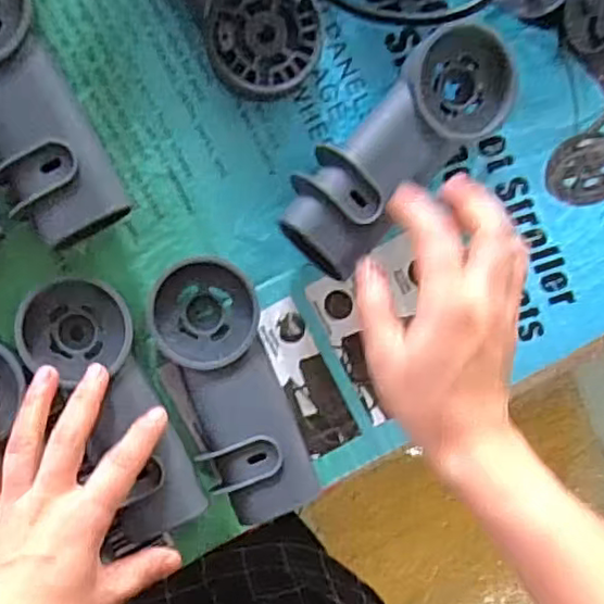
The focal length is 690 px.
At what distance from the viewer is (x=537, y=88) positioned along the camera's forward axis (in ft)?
1.566

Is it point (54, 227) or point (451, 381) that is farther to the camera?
point (54, 227)

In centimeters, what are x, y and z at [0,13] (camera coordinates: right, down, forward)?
(-16.5, -15.5, 38.6)

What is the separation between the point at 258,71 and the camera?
0.423 meters

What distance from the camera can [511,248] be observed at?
0.373m

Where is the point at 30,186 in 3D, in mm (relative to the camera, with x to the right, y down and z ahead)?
(-150, -63, 381)

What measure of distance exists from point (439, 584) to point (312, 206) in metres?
0.520

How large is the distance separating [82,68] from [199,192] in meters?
0.098

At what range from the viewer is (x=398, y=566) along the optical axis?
2.457 feet

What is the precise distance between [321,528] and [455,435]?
413mm

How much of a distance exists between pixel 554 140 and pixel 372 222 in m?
0.151

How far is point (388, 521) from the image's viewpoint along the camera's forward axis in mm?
741

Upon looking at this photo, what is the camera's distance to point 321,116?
451 mm

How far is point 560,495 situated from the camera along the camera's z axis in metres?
0.352

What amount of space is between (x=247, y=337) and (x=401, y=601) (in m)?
0.483

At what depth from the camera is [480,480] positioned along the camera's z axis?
0.346 metres

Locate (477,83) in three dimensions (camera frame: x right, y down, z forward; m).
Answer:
(0.102, -0.127, 0.449)

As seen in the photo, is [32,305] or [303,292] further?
[303,292]

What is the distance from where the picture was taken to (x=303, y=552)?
23.51 inches

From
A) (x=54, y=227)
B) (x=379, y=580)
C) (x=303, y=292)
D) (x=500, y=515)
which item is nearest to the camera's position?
(x=500, y=515)

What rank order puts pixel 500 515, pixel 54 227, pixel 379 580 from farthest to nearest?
pixel 379 580 > pixel 54 227 > pixel 500 515

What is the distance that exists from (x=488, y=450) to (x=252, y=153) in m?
0.225

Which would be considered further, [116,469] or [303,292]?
[303,292]
